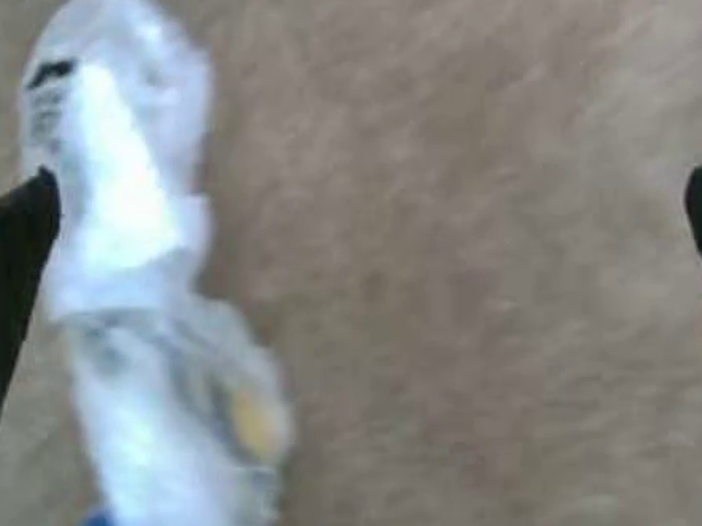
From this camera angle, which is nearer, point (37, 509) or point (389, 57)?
point (37, 509)

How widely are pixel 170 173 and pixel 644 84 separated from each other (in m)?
0.170

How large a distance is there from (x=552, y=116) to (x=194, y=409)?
15.0 cm

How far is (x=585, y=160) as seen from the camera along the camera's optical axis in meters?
0.261

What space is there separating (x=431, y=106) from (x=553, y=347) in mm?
77

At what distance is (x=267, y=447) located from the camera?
0.204 m

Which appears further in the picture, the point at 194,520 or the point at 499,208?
the point at 499,208

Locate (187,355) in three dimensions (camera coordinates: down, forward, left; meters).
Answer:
(0.017, 0.187, 0.040)

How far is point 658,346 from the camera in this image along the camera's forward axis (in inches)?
9.28

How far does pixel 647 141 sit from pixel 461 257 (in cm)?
7.4

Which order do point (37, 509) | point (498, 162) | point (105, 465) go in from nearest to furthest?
point (105, 465) < point (37, 509) < point (498, 162)

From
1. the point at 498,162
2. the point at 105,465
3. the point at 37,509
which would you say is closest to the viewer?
the point at 105,465

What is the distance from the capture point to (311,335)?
238 mm

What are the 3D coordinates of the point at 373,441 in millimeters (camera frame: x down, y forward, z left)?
(38, 226, -6)

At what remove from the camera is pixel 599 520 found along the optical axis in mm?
217

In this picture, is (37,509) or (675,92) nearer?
(37,509)

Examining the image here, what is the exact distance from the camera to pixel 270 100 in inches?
10.75

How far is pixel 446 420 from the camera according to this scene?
8.96 inches

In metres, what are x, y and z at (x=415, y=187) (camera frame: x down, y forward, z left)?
(-0.019, 0.258, -0.021)

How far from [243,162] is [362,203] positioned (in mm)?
43

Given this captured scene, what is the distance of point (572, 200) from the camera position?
256 mm

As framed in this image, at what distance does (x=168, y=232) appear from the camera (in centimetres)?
19.6

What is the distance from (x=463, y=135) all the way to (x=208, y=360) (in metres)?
0.116
